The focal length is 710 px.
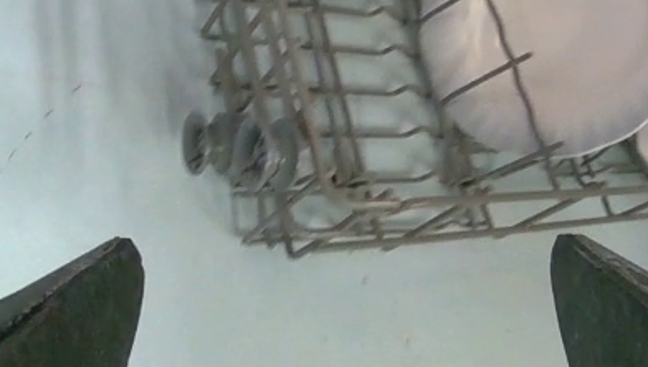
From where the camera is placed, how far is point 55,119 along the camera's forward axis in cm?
33.3

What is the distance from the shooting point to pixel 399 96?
448 mm

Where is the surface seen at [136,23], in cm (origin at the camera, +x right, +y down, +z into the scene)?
(-9.8, -8.3, 37.3)

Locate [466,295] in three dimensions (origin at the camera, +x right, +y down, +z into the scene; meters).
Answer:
(0.085, 0.066, 0.419)

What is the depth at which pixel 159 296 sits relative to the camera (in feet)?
1.073

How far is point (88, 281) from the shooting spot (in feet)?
0.396

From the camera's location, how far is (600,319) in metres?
0.118

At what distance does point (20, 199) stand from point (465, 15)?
28.1cm

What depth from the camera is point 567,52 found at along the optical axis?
1.374 feet

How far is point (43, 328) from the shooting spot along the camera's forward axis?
0.105m

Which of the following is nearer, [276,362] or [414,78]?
[276,362]

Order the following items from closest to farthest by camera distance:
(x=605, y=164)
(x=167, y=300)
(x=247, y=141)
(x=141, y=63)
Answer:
(x=247, y=141) → (x=167, y=300) → (x=141, y=63) → (x=605, y=164)

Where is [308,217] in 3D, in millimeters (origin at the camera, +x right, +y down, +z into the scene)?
(-8, 18, 380)

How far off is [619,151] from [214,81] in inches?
13.29

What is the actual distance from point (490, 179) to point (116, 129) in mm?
235

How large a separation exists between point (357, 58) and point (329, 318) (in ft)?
0.546

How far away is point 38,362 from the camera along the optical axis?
10.3 centimetres

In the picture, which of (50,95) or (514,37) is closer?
(50,95)

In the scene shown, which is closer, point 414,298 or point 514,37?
point 414,298

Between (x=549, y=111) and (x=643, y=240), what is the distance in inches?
7.08

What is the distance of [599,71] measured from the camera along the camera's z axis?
0.406 m

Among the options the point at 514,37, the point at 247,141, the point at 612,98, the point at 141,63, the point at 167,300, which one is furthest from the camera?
the point at 514,37

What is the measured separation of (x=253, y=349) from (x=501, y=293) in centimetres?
17.0
